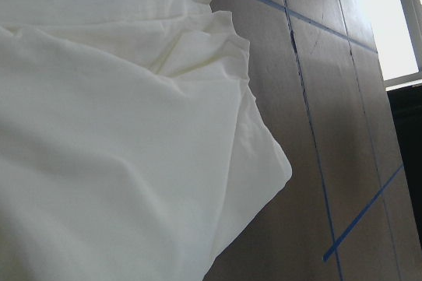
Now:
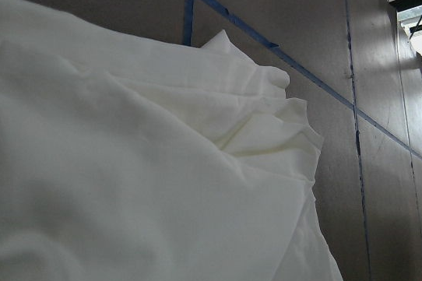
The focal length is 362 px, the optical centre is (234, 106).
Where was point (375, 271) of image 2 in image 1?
[322, 148]
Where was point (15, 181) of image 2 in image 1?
out of view
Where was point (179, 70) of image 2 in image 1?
[98, 8]
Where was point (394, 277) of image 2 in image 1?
[341, 150]
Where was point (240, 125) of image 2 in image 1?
[171, 47]
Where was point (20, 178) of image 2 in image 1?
out of view
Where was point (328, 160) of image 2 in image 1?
[265, 63]
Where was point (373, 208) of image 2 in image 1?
[315, 97]
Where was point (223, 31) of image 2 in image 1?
out of view
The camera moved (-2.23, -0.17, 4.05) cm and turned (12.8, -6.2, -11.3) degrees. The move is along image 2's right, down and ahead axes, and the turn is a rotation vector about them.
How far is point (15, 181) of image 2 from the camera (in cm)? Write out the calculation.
In image 1: out of view, so can't triangulate
Estimated depth ~ 14.7 cm
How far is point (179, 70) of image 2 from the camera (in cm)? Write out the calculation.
In image 1: (98, 8)
Lens distortion: small
With the camera's turn undone = (98, 8) rotated by (-12.8, 6.2, 11.3) degrees = (158, 73)
Shift in x = 158 - 179 = -21 px
Pixels from centre = 158 - 234 = -76 px
Depth = (focal length * move right - pixels from centre * move ahead) / shift = (362 * (-2.23) - (-76) * 4.05) / (-21) = (-807.26 - (-307.8)) / (-21) = -499.46 / (-21) = 23.8 cm
